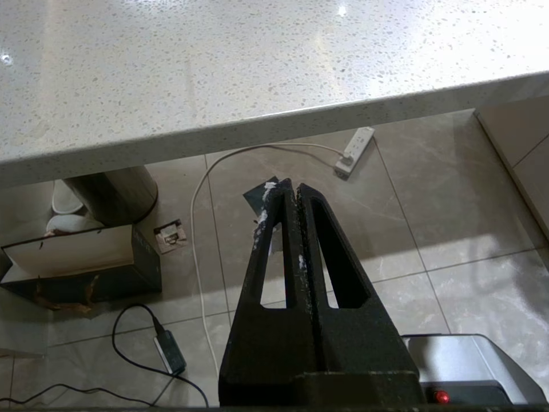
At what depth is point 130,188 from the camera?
1100 mm

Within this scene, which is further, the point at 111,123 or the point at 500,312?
the point at 500,312

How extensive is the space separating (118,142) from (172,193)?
3.190 feet

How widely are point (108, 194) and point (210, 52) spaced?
2.680ft

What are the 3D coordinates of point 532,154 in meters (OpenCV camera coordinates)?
(0.755, -0.152, 1.121)

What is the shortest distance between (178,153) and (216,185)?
3.102ft

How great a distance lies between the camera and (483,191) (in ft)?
4.181

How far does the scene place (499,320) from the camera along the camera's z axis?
108.7 cm

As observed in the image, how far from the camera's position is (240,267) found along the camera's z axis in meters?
1.138

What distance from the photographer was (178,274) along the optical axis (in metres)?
1.122

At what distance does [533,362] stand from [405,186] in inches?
24.11

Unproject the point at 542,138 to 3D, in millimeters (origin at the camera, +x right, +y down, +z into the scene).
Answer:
(754, -189, 1078)

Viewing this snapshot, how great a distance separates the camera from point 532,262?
116.3 centimetres

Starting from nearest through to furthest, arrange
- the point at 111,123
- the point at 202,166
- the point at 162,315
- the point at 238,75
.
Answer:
the point at 111,123, the point at 238,75, the point at 162,315, the point at 202,166

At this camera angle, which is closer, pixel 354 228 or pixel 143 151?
pixel 143 151

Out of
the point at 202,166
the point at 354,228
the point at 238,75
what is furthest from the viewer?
the point at 202,166

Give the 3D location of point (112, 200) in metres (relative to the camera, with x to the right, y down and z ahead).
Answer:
(-0.467, -0.016, 1.066)

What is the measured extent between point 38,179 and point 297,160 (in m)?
1.047

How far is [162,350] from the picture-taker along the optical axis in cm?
100.0

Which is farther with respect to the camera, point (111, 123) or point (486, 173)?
point (486, 173)

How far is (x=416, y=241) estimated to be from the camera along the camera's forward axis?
1192mm

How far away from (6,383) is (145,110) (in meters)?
1.087

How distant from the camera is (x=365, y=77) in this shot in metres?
0.339
